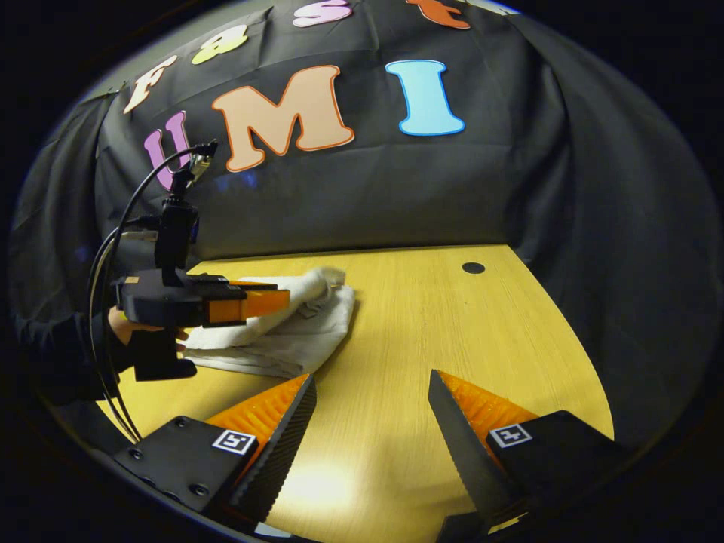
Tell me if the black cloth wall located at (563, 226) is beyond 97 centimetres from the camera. no
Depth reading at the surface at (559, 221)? around 52 centimetres
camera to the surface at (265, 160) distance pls around 57 centimetres
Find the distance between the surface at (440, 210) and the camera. around 60 centimetres
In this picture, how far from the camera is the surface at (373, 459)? around 19 centimetres
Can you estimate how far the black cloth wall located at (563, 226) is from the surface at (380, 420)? around 74 centimetres
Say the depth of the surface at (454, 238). around 64 centimetres
